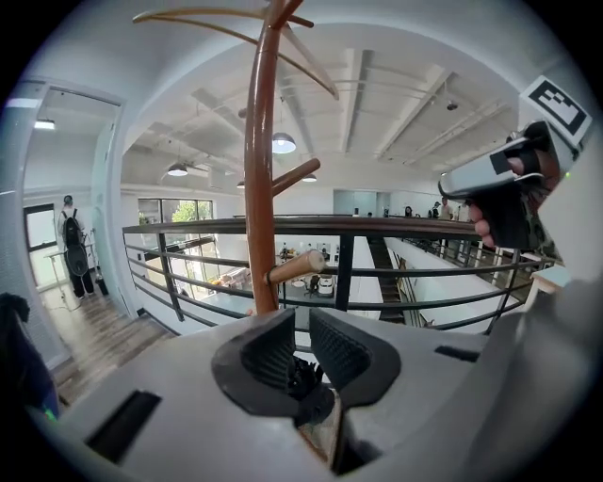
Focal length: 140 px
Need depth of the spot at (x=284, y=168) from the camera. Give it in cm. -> 496 centimetres.
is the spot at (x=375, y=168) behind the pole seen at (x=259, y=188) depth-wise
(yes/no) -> Yes.
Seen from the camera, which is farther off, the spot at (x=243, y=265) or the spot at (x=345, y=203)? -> The spot at (x=345, y=203).
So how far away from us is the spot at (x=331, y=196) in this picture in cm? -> 545 centimetres.
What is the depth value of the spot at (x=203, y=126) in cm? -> 235 centimetres.
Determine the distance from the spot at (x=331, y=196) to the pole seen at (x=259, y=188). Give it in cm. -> 570 centimetres.
